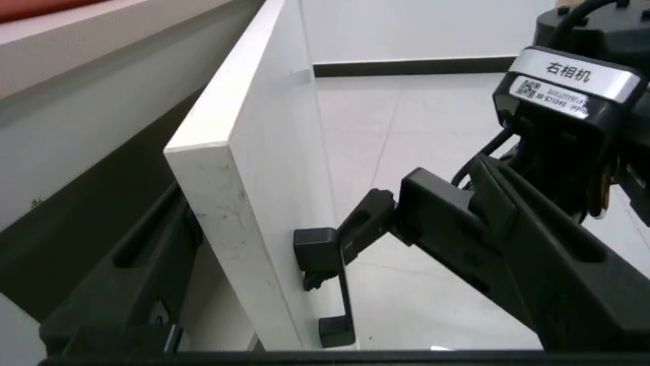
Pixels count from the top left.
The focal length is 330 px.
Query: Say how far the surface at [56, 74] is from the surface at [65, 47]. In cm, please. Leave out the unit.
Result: 1.0
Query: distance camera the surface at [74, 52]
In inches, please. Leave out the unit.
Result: 4.5
